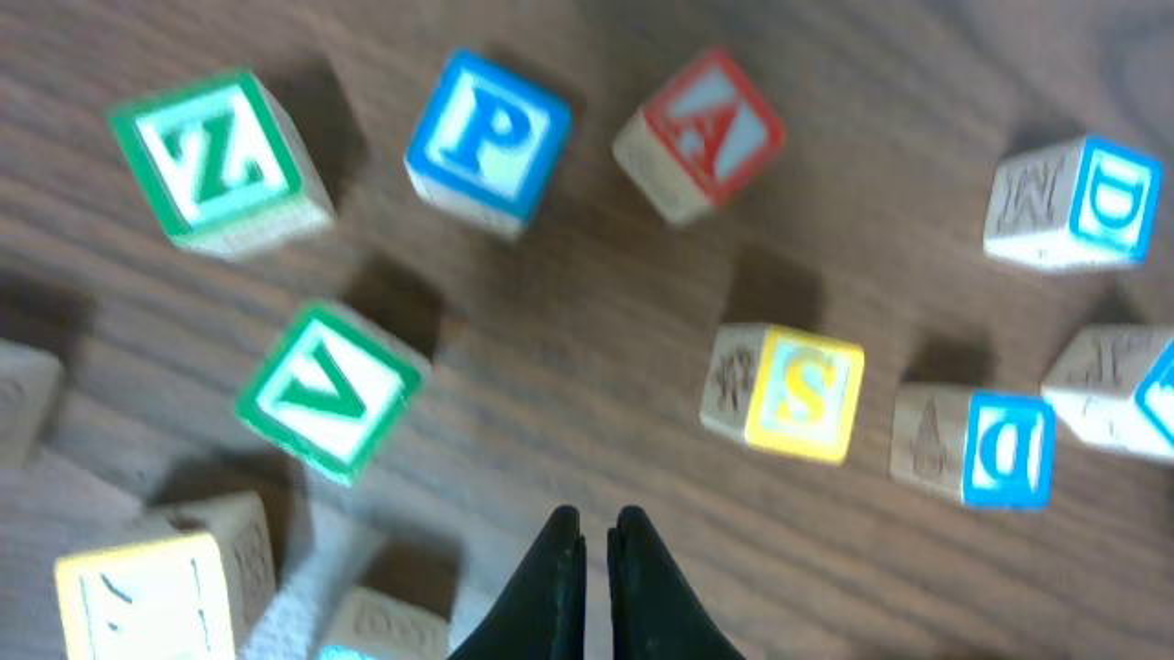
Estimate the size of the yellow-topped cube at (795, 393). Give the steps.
Physical span ≈ 4.0 cm
Edges: (709, 375), (856, 406)
Span in the image = sqrt((856 - 709)^2 + (406 - 375)^2) = 150 px
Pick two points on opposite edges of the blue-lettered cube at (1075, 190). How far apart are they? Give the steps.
Physical span ≈ 4.0 cm
Edges: (1062, 267), (1085, 137)
Span in the image = sqrt((1085 - 1062)^2 + (267 - 137)^2) = 132 px
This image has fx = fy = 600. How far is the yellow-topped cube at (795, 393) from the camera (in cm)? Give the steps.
Distance = focal length * physical span / span in the image = 600 * 4.0 / 150 = 16.0 cm
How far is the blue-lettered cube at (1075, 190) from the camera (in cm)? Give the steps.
Distance = focal length * physical span / span in the image = 600 * 4.0 / 132 = 18.2 cm
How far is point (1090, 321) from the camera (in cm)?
21.0
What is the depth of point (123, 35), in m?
0.147
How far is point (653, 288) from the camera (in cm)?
17.7
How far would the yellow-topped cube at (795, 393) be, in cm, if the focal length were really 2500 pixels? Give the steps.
Distance = focal length * physical span / span in the image = 2500 * 4.0 / 150 = 66.7 cm
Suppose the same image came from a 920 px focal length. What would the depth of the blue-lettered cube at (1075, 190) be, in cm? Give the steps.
Distance = focal length * physical span / span in the image = 920 * 4.0 / 132 = 27.9 cm
